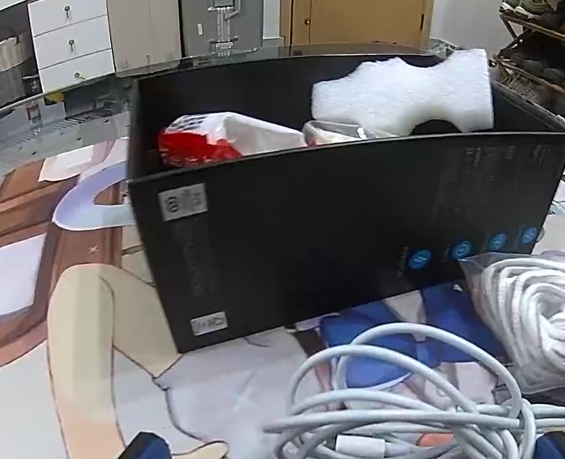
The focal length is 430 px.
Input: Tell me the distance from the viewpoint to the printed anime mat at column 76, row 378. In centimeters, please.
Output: 15.0
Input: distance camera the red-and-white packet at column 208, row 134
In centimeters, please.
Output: 16.8
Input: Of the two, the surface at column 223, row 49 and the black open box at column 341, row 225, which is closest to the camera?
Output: black open box at column 341, row 225
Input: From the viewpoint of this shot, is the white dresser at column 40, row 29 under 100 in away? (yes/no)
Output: Yes.
